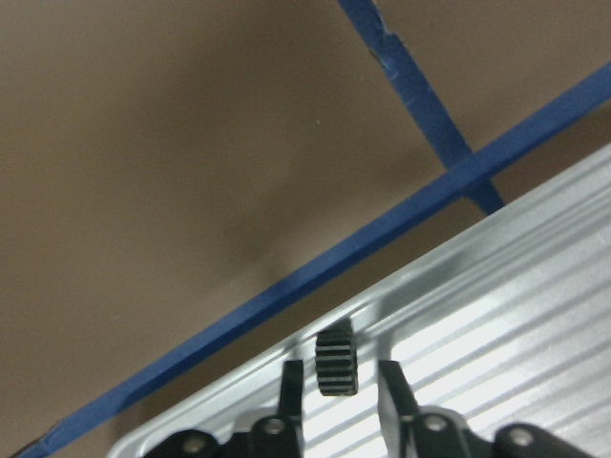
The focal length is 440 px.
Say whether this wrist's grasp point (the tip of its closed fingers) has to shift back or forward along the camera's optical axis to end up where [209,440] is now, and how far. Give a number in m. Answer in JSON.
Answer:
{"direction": "back", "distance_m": 0.053}

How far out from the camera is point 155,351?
0.563 feet

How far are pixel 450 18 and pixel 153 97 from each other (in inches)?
4.02

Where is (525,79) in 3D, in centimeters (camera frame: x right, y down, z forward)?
(6.9, -4.7, 14.1)

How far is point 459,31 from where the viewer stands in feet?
0.460

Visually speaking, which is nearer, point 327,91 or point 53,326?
point 327,91

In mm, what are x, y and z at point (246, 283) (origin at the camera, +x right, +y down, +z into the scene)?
(-24, 21, 163)

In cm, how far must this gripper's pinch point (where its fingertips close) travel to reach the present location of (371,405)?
1.4

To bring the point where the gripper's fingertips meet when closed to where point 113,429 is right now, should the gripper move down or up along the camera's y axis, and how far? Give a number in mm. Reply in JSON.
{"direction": "down", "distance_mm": 24}

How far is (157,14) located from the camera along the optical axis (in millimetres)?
148

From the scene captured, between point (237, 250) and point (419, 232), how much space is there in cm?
6.5

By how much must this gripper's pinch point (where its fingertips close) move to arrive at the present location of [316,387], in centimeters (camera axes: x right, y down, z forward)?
(-0.9, 0.0, 0.5)

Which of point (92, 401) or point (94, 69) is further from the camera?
point (92, 401)

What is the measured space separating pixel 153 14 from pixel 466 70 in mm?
105

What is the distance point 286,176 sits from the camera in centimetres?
15.4

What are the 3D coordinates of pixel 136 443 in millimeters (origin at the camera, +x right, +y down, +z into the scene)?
(-68, 84, 170)

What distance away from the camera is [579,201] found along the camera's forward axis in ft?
0.472

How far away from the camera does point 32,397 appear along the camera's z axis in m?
0.181

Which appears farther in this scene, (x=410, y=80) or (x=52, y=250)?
(x=52, y=250)

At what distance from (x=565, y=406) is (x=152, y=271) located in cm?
15.8

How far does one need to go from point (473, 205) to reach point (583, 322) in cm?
5.6

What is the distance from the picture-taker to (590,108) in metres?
0.141

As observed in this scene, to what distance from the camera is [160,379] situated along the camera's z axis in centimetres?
17.4

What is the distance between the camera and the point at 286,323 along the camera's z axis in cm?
16.4

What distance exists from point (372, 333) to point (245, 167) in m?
0.075
